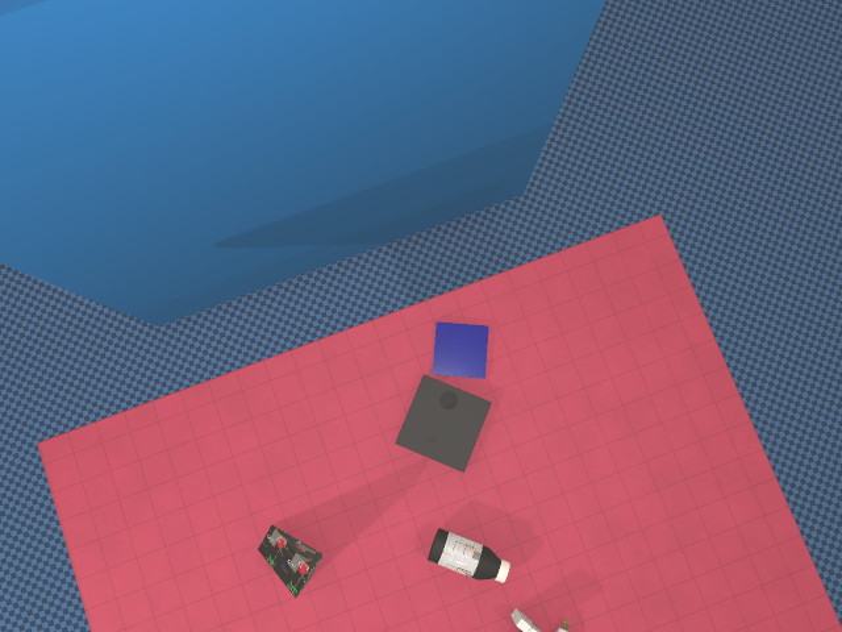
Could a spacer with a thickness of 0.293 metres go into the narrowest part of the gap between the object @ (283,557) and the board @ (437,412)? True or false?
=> False
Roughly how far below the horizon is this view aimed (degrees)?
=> 81
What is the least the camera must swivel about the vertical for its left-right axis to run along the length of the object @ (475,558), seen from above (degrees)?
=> 21
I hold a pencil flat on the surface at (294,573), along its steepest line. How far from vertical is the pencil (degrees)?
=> 36
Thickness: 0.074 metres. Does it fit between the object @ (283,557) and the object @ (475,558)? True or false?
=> True
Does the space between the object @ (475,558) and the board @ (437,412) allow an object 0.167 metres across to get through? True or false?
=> False
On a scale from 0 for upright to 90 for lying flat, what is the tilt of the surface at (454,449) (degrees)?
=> 90
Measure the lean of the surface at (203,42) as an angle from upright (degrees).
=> 0
